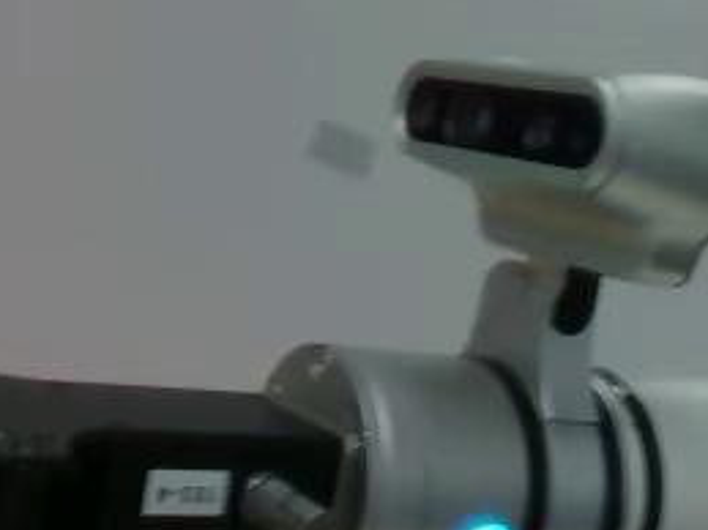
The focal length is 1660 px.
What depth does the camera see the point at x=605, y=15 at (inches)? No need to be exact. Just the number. 30
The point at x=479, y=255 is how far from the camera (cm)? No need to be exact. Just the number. 79
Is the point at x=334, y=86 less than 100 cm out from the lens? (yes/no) yes
